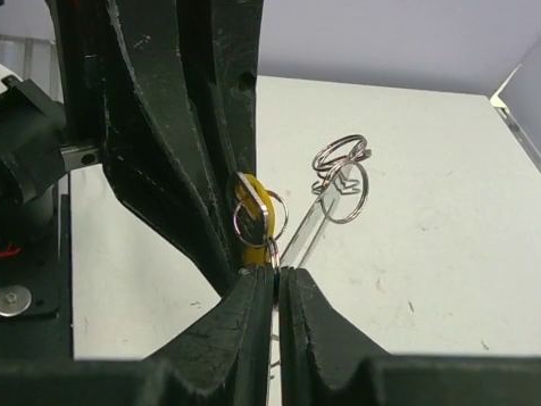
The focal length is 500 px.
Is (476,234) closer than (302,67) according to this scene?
Yes

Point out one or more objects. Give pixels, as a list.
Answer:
- keyring (314,226)

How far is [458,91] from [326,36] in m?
0.311

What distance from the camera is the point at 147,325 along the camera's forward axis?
1.453 feet

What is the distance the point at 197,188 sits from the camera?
0.172 metres

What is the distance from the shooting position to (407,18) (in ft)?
2.432

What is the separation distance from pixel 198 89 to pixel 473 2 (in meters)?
0.711

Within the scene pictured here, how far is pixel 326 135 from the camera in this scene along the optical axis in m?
0.692

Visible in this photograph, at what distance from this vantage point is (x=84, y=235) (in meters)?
0.485

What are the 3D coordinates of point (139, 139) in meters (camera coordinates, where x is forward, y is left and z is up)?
(0.191, 0.050, 0.024)

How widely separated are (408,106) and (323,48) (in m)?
0.173

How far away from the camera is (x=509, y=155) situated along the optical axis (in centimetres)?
80.0

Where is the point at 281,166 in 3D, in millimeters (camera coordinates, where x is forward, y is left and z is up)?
(625, -14, 46)

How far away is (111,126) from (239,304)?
0.109 meters

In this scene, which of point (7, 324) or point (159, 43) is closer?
point (159, 43)

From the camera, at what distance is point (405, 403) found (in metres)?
0.033

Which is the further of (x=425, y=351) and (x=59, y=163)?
(x=425, y=351)

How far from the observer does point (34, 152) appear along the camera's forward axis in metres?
0.362
